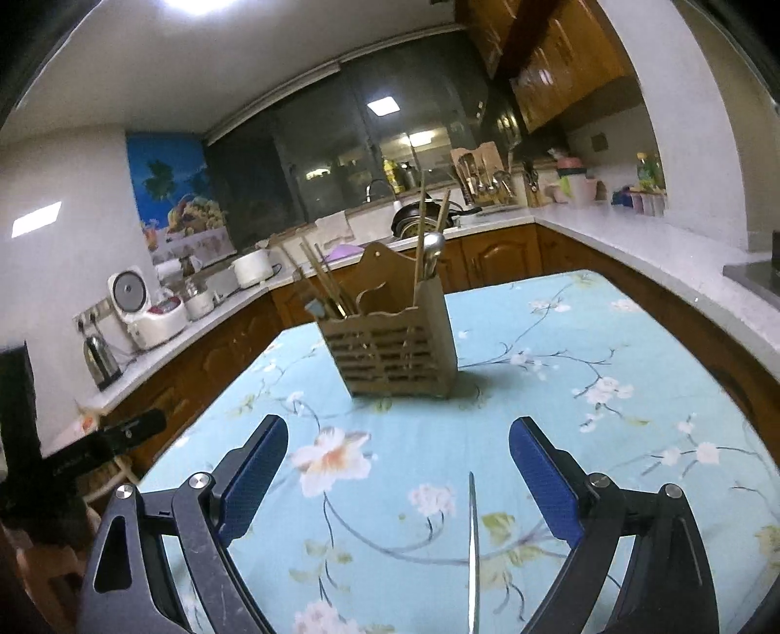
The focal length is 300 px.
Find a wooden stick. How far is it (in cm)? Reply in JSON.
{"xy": [445, 201], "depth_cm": 30.3}
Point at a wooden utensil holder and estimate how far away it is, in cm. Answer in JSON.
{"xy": [396, 353], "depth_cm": 33.9}
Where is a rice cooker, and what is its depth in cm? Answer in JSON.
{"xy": [150, 324], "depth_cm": 100.9}
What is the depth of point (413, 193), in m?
1.675
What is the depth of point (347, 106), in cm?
165.3
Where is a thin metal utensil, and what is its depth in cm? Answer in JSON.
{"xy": [472, 489], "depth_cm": 21.7}
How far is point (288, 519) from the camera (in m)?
0.232
